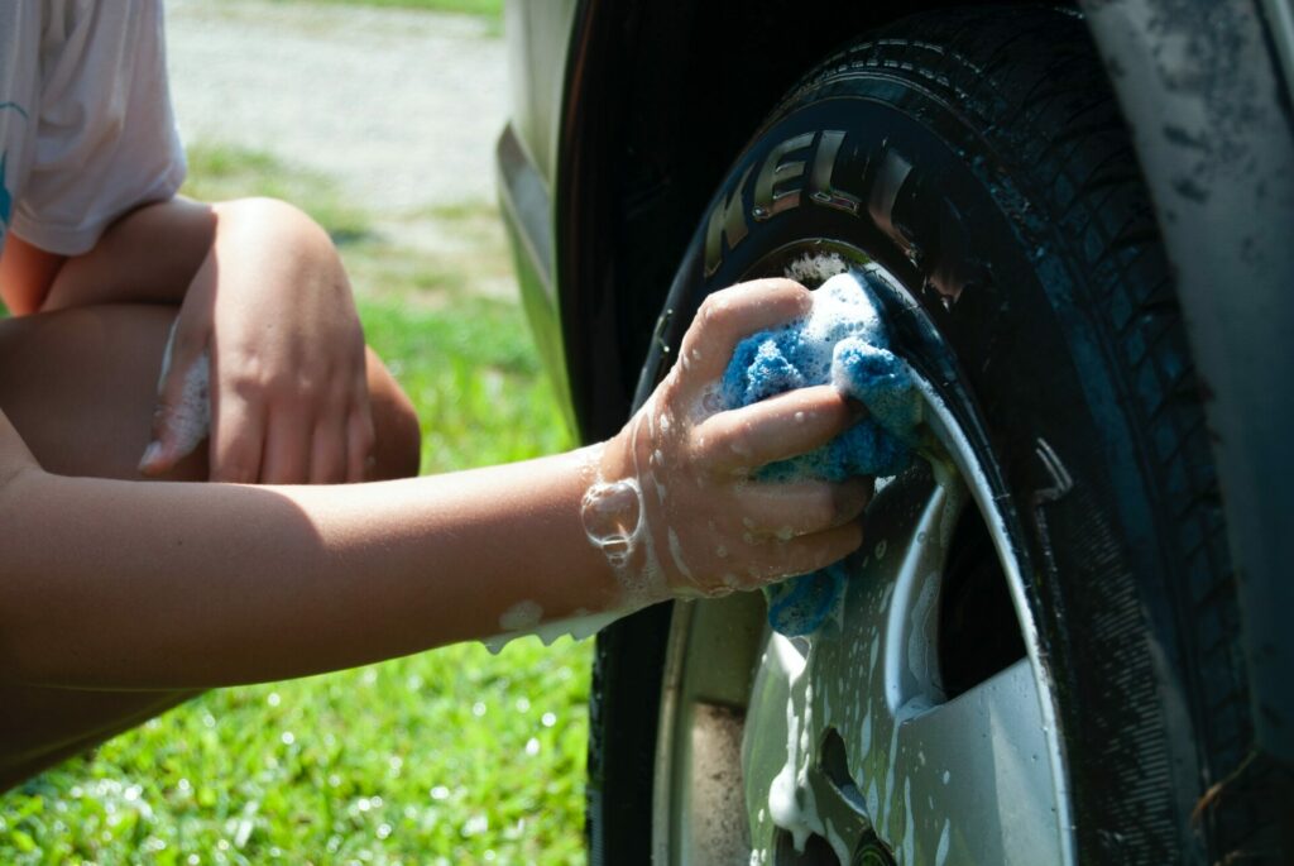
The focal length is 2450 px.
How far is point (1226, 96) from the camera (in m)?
0.68
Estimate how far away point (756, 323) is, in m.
0.82
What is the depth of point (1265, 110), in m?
0.68
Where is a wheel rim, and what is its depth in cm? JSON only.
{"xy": [871, 697], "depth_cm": 85.4}
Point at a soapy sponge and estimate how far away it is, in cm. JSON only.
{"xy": [853, 451], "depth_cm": 82.1}
